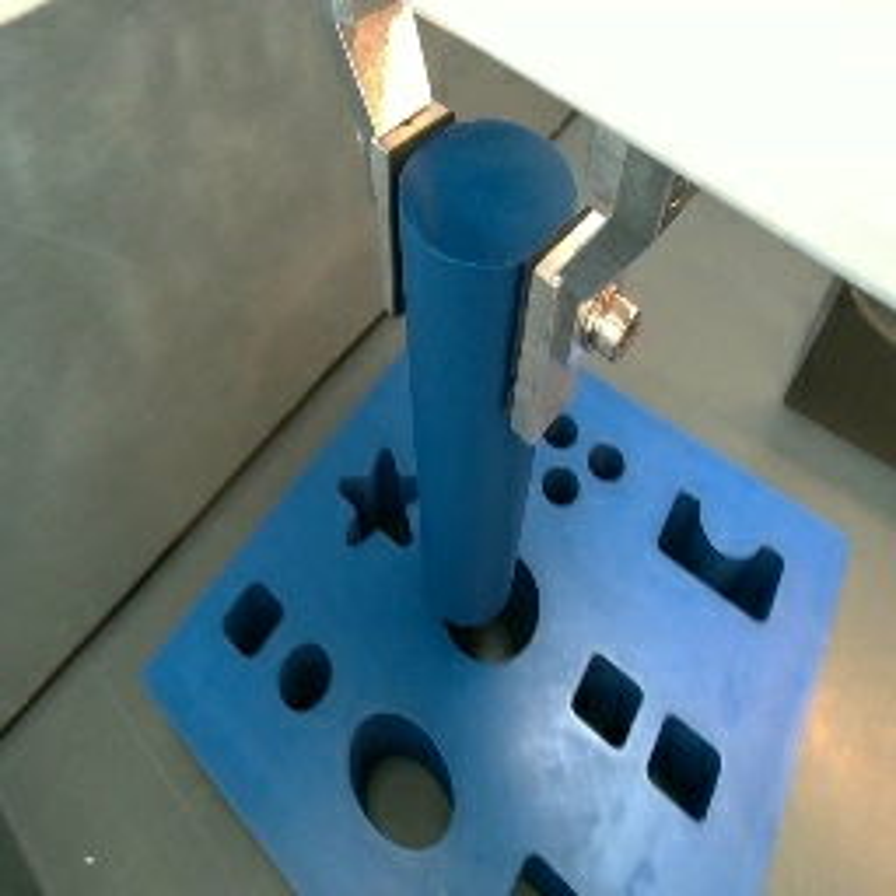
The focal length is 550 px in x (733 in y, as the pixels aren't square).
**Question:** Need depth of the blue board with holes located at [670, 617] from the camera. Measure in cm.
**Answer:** 23.5

